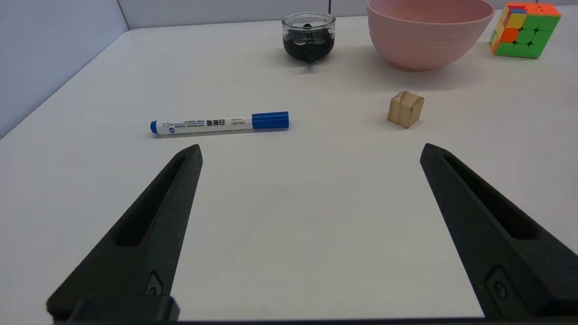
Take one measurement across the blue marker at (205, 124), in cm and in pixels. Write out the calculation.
True size ≈ 14.4 cm
Edges: (151, 128), (288, 119)
Size in the image = √((288 − 151)² + (128 − 119)²) = 137 px
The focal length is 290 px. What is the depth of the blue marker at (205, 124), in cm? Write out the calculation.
Distance = focal length × true size ÷ size in the image = 290 × 14.4 ÷ 137 = 30.5 cm
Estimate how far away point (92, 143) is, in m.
0.305
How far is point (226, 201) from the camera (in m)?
0.236
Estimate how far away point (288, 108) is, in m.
0.336
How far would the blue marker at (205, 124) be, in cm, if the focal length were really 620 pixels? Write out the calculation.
Distance = focal length × true size ÷ size in the image = 620 × 14.4 ÷ 137 = 65.2 cm
